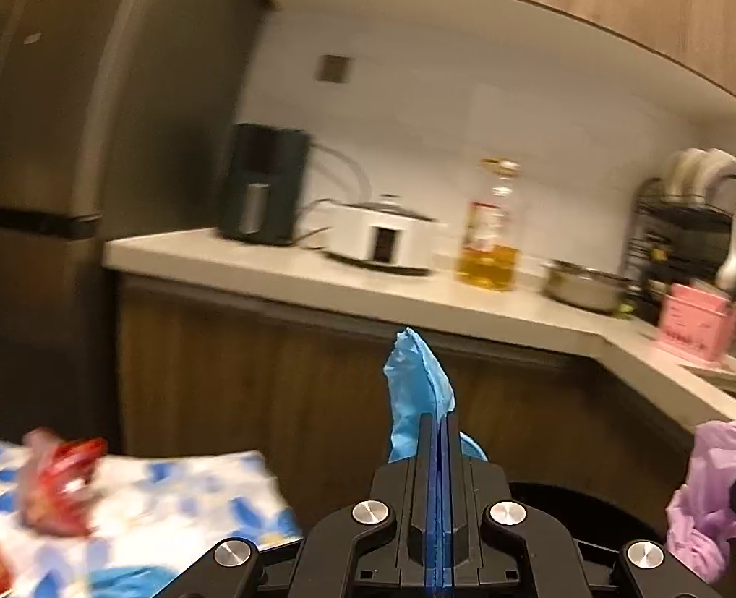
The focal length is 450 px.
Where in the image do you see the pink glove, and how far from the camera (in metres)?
(721, 495), 0.115 metres

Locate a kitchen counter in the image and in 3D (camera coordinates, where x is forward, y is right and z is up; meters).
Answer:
(374, 284), at (0.818, 0.011, 0.027)

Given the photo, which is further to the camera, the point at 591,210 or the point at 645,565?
the point at 591,210

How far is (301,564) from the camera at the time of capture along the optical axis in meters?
0.065

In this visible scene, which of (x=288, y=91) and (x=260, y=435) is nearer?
(x=260, y=435)

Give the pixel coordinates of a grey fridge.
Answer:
[48,74]

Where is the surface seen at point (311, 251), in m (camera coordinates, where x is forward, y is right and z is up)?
(1.089, -0.142, 0.116)

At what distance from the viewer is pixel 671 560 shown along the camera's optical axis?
52 millimetres

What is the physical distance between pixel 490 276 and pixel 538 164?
44.4 cm

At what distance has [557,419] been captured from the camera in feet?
2.611

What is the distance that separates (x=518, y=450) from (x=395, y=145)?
902 millimetres

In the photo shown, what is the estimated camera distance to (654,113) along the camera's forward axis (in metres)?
1.165

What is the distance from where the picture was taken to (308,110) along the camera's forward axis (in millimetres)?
1238

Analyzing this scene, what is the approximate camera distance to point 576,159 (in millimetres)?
1222

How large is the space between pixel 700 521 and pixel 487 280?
0.984m

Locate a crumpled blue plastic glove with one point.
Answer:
[417,385]

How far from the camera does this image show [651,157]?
1196 millimetres

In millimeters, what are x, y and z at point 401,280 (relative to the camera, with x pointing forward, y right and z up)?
(922, 70, 40)

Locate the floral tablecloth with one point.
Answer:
(178,495)

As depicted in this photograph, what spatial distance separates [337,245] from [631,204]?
3.165 ft

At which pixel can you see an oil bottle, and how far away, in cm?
(493, 233), 105.4 cm

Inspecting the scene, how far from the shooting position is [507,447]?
31.97 inches
